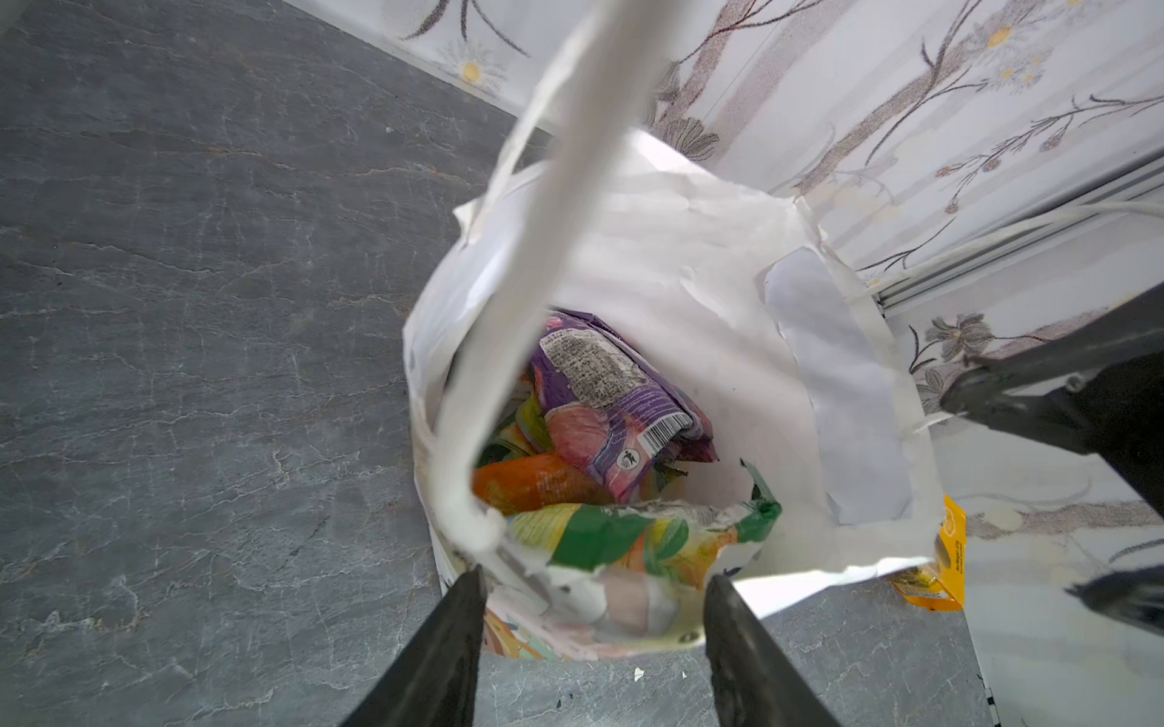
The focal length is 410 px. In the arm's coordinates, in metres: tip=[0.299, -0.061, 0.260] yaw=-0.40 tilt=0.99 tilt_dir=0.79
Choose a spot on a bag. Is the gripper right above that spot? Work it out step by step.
Bag: at (701, 263)
Where the gripper would land: (418, 568)
Gap right in the image ≈ 0.101 m
Gap up in the image ≈ 0.152 m
Image right, in the arm's axes = (cos(yaw), sin(yaw)) = (cos(-0.40), sin(-0.40)) = (0.921, -0.389)
Image up, in the arm's axes = (-sin(yaw), cos(yaw)) = (0.389, 0.921)
Move = gap right × image right + gap up × image up = 0.101 × (0.921, -0.389) + 0.152 × (0.389, 0.921) = (0.152, 0.101) m
Goal = tip + move = (0.299, -0.061) + (0.152, 0.101) = (0.451, 0.040) m
Distance to move = √(0.152² + 0.101²) = 0.182 m
Lined up (within 0.02 m)? 0.182 ≥ 0.02, so no
